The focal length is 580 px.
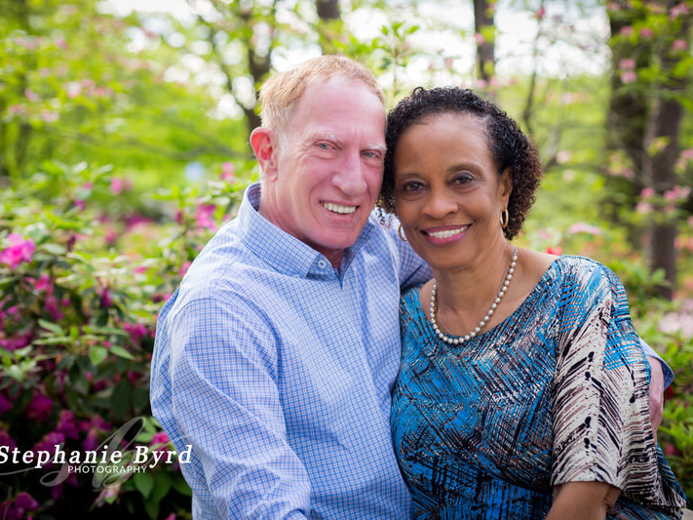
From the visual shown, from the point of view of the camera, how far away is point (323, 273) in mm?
2142

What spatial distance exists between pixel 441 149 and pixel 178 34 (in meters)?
6.56

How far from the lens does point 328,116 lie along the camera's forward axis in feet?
6.85

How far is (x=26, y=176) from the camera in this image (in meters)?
9.69

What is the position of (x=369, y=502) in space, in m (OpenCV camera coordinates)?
(0.08, 0.83, 1.98)

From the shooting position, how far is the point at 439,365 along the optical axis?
2.13 metres

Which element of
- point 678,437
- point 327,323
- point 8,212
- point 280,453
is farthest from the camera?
point 8,212

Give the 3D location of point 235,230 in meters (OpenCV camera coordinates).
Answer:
(-0.43, -0.11, 2.21)

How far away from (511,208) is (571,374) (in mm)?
819

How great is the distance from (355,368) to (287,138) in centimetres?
89

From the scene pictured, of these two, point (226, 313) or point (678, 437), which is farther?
point (678, 437)

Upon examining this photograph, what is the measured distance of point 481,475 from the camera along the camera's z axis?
1978mm

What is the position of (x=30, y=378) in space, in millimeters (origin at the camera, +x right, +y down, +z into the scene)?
(-1450, 542, 2620)

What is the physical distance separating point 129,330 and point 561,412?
2053 millimetres

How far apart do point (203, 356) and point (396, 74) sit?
7.64 feet

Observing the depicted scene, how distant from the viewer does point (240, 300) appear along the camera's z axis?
1863mm

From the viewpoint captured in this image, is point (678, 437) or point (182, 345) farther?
point (678, 437)

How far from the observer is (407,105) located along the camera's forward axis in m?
2.17

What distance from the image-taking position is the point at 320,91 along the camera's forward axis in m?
2.11

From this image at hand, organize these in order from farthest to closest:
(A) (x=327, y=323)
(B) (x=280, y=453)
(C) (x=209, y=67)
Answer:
1. (C) (x=209, y=67)
2. (A) (x=327, y=323)
3. (B) (x=280, y=453)

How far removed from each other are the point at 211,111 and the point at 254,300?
6727mm

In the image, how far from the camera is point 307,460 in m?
1.92

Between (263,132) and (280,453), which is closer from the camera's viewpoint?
(280,453)
